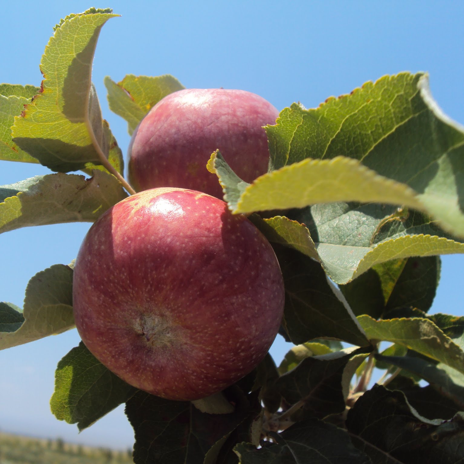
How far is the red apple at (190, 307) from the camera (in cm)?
19.8
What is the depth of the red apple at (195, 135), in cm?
23.0
